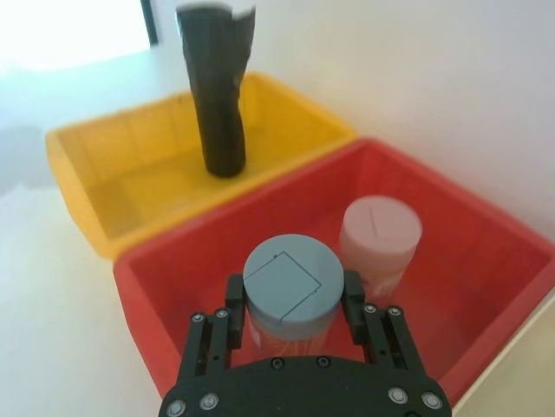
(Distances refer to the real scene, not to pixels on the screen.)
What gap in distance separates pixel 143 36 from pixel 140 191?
0.60 m

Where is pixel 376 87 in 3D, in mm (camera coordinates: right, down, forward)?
(105, -127, 361)

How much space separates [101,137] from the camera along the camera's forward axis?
34.1cm

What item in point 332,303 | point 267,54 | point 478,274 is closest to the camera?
point 332,303

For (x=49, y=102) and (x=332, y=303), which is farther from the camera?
(x=49, y=102)

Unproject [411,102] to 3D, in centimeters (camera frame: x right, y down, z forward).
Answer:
(13.1, -10.4, 33.5)

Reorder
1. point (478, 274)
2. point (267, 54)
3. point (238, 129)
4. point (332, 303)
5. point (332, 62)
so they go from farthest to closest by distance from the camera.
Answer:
point (267, 54), point (332, 62), point (238, 129), point (478, 274), point (332, 303)

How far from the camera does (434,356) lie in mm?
240

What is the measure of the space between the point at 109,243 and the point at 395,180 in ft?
0.76

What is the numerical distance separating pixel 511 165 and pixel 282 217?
19.8 cm

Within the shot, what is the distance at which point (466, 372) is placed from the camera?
0.16 metres

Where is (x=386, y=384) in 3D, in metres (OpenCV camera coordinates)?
(0.033, 0.053, 0.103)

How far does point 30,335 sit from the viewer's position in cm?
25.1

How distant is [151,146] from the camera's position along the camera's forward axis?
1.242 feet

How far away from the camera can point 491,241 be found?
249 millimetres

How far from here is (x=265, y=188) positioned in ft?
0.87

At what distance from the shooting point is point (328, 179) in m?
0.30

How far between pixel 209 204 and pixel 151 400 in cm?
13.5

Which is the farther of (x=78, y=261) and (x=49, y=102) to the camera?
(x=49, y=102)

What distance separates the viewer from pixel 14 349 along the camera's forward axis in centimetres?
24.3

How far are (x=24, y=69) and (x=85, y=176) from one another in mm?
392

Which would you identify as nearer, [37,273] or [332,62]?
[37,273]

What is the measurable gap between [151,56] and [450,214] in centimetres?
59.2
